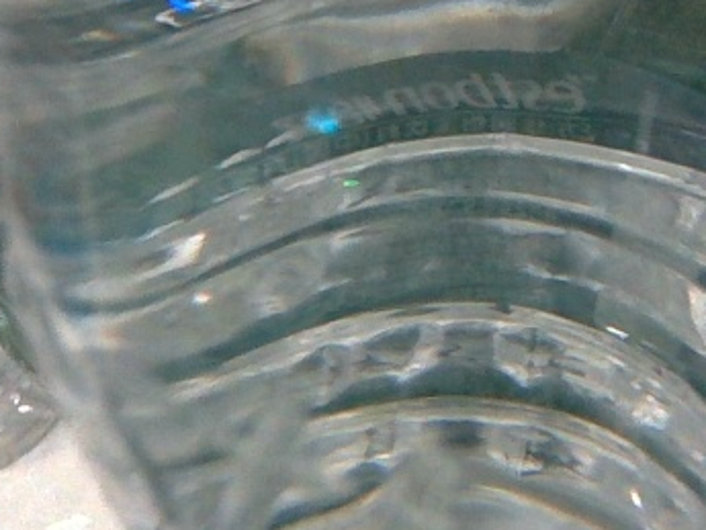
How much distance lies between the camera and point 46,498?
0.23 meters

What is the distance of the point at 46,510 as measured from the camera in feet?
0.75

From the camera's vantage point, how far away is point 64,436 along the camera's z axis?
240 millimetres

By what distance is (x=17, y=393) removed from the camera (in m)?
0.22

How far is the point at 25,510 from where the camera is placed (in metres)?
0.23

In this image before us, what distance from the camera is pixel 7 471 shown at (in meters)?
0.24

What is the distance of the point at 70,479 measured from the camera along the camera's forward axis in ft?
0.76
